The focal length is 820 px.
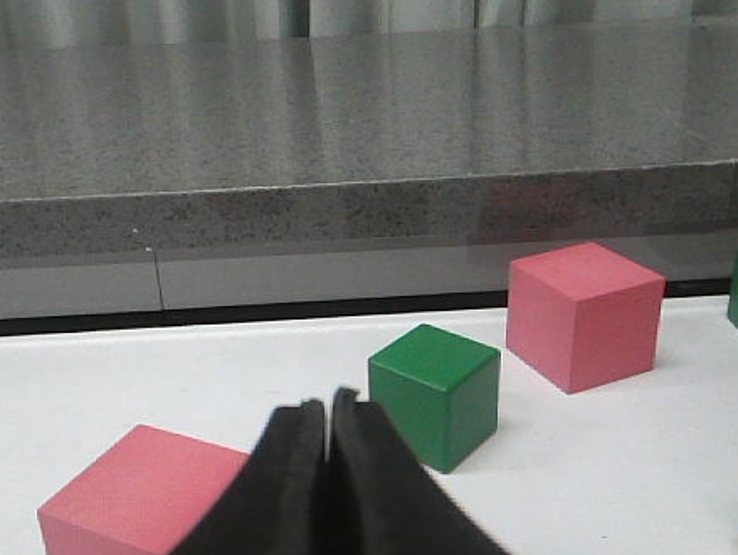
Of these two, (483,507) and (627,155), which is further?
(627,155)

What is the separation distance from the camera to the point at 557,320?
463 millimetres

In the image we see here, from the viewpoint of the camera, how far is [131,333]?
0.550 metres

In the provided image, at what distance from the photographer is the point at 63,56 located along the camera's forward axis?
1024mm

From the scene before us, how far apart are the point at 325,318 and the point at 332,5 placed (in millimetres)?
673

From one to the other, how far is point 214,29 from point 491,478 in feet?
2.937

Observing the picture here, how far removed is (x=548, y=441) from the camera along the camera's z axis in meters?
0.431

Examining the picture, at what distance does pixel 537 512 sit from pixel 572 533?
0.019m

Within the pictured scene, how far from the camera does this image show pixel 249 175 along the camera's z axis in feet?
1.763

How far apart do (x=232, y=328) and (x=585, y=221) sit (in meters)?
0.242

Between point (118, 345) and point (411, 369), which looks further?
point (118, 345)

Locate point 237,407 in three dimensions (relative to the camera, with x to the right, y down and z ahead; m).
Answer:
(-0.075, 0.074, 0.467)

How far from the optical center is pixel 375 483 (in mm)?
91

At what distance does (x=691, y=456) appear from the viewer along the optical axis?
41.9 centimetres

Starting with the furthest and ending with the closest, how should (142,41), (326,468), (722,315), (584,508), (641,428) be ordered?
(142,41) → (722,315) → (641,428) → (584,508) → (326,468)

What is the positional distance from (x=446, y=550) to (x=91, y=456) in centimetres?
39.1

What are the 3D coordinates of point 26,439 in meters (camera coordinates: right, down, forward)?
(-0.187, 0.089, 0.445)

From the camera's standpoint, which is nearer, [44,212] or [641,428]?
[641,428]

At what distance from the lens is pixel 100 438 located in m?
0.443

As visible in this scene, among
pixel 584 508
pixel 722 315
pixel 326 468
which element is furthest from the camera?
pixel 722 315

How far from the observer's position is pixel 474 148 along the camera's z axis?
0.575m

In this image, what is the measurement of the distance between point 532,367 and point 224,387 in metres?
0.183

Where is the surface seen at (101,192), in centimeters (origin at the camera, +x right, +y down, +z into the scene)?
(-17.1, -5.4, 51.9)
